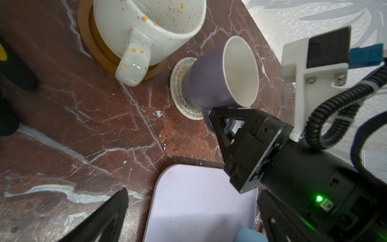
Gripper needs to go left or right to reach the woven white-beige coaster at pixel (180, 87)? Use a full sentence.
The side of the gripper that the woven white-beige coaster at pixel (180, 87) is on is the left.
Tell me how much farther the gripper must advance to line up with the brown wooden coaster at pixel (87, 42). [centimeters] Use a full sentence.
In the pointing direction, the distance still to close between the jaws and the brown wooden coaster at pixel (87, 42) is 10.8 cm.
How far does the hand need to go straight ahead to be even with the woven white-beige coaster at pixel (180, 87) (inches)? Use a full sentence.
The gripper's remaining advance to be level with the woven white-beige coaster at pixel (180, 87) is 6.6 in.
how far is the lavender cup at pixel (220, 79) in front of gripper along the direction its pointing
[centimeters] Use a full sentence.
The approach-axis offset between the TCP and the lavender cup at pixel (220, 79) is 10.3 cm.
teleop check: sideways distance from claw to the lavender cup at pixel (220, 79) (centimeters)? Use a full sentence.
Measured left/right from the fingertips, the lavender cup at pixel (220, 79) sits 3.4 cm right.
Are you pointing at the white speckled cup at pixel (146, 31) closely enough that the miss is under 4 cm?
no
